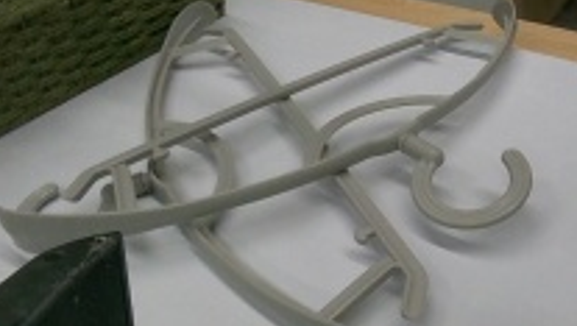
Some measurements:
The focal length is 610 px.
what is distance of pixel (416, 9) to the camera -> 57.9 centimeters
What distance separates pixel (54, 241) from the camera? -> 33.7 centimeters
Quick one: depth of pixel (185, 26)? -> 53.8 centimeters
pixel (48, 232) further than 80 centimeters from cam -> no
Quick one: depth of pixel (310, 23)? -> 55.3 centimeters
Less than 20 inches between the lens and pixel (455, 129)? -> yes
